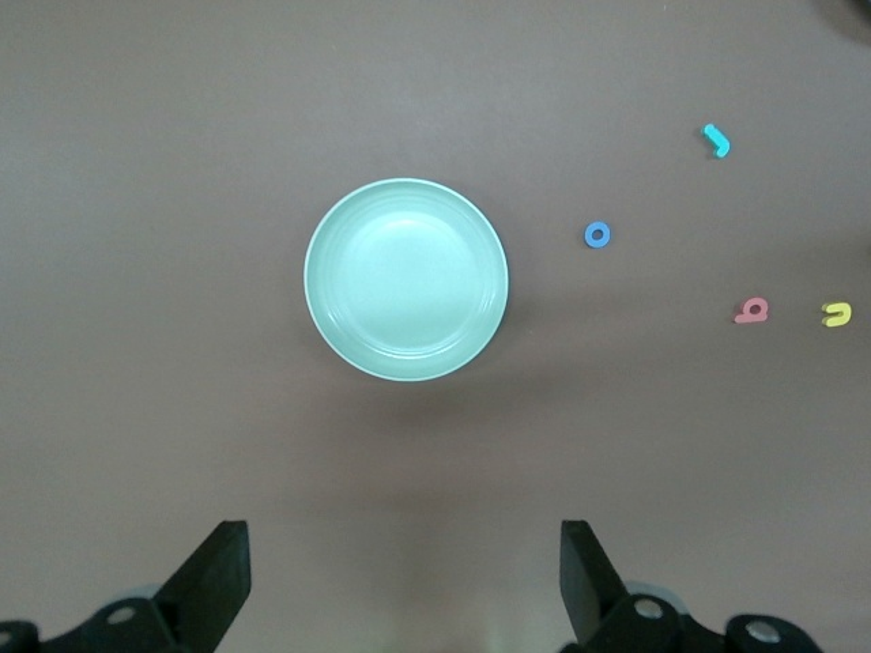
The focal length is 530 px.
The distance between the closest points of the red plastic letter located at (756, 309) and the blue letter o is 0.155 m.
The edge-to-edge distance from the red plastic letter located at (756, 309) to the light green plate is 0.234 m.
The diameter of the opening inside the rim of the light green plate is 0.186 m.
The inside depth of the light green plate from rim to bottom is 0.021 m.
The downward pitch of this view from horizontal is 77 deg.
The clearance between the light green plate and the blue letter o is 0.081 m.
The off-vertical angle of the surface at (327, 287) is 58 deg.
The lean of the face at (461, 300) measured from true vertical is 86 deg.
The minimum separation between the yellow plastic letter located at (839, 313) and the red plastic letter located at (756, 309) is 0.054 m.
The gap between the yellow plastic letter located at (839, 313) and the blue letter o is 0.230 m.
